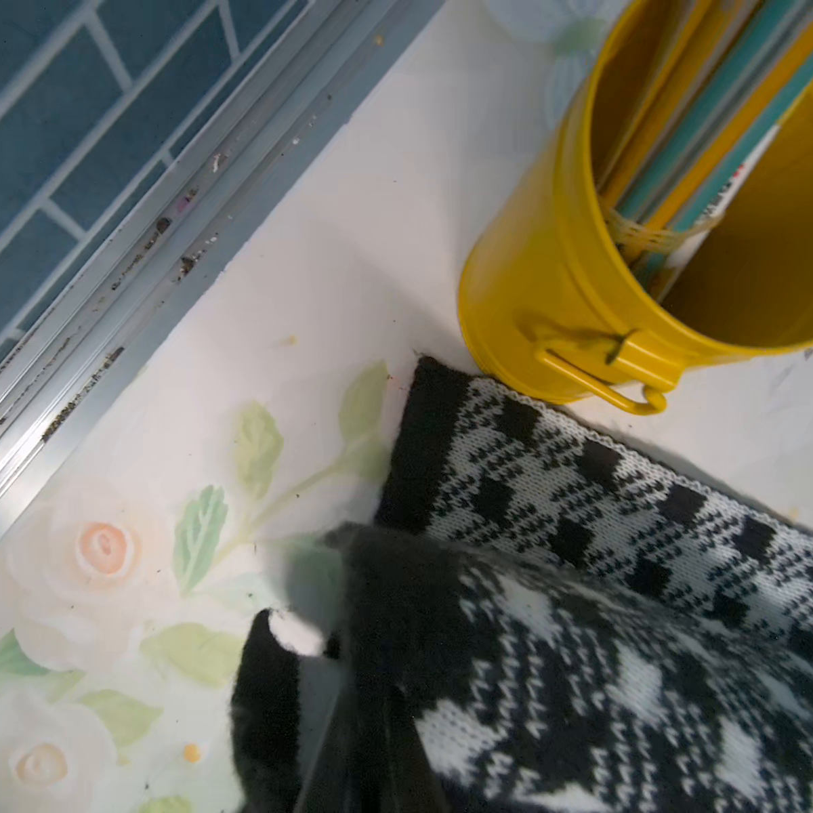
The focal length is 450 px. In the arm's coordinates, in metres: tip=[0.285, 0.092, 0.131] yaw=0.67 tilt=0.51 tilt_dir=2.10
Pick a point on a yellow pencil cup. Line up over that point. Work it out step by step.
Yellow pencil cup: pixel (808, 252)
Going straight down, the gripper lands at: (347, 555)
Gap right in the picture: about 0.137 m
Gap up in the picture: about 0.103 m
Picture right, in the arm's axes = (cos(yaw), sin(yaw)) = (cos(0.67), sin(0.67)) = (0.784, 0.621)
Picture up, in the arm's axes = (-sin(yaw), cos(yaw)) = (-0.621, 0.784)
Move = gap right * picture right + gap up * picture up = 0.137 * (0.784, 0.621) + 0.103 * (-0.621, 0.784) = (0.043, 0.166) m
New position = tip + move = (0.285, 0.092) + (0.043, 0.166) = (0.328, 0.258) m
Length of the move = sqrt(0.043^2 + 0.166^2) = 0.171 m
Lined up already (within 0.02 m)? 0.171 >= 0.02, so no
